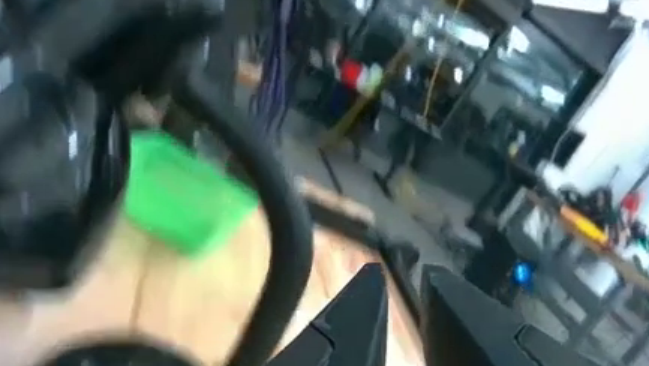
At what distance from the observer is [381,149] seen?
506.2 cm

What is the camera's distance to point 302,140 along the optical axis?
4747mm

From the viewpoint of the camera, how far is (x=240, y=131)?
0.224 meters

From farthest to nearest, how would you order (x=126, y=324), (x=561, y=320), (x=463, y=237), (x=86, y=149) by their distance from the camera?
(x=463, y=237) > (x=561, y=320) > (x=126, y=324) > (x=86, y=149)

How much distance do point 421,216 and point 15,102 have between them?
4546 mm

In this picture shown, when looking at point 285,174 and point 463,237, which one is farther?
point 463,237

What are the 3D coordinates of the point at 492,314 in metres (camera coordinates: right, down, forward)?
(0.027, 0.021, 0.076)

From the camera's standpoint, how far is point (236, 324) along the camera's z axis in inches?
17.82

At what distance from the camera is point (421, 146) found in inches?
198.51

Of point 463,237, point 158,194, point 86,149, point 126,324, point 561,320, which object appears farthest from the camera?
point 463,237

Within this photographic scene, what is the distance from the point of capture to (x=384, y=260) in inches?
31.00

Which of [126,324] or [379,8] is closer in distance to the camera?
[126,324]

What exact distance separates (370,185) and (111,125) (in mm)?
4595

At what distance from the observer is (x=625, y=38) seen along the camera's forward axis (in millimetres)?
4842

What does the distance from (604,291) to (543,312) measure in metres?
0.483

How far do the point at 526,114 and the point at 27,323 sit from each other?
530.3cm

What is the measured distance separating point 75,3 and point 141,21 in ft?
0.079

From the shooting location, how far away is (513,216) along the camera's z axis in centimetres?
386.8

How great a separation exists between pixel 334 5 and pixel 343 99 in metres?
0.872

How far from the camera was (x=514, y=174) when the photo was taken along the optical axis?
13.111 feet

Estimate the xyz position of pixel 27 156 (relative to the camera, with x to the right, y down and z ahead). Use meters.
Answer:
(-0.107, -0.009, 0.186)

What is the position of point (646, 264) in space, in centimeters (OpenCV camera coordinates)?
(228.1, 57.5, 322.6)
